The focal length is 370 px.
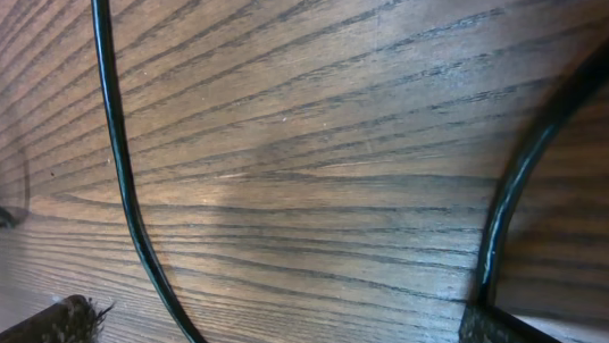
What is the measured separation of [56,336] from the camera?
0.239 feet

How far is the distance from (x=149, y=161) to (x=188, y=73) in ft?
0.145

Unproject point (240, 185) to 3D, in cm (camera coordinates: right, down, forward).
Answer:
(-2.2, 0.5, 12.7)

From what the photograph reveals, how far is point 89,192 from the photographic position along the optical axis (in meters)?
0.173

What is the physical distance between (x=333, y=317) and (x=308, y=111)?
72 mm

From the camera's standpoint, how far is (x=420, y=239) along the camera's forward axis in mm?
103

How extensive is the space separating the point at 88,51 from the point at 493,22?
139mm

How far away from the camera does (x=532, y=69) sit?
80 mm

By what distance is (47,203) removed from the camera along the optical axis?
0.198 m

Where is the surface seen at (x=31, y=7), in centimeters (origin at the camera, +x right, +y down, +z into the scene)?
(-11.3, -6.8, 14.6)

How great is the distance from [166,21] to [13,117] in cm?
12.8

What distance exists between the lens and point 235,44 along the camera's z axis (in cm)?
10.9

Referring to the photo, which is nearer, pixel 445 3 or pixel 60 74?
pixel 445 3

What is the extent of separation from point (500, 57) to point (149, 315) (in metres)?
0.190

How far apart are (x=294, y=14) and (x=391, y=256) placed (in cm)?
7.3

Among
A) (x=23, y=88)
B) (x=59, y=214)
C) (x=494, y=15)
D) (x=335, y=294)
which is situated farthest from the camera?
(x=59, y=214)

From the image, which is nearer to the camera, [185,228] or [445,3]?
[445,3]

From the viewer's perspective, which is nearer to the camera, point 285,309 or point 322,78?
point 322,78

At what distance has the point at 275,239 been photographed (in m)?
0.128

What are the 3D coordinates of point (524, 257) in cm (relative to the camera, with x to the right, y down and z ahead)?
(5.4, 2.1, 9.3)

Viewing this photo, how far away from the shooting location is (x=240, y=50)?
0.109m

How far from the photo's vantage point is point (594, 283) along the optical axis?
0.088 m

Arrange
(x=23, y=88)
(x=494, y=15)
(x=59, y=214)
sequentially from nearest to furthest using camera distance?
1. (x=494, y=15)
2. (x=23, y=88)
3. (x=59, y=214)
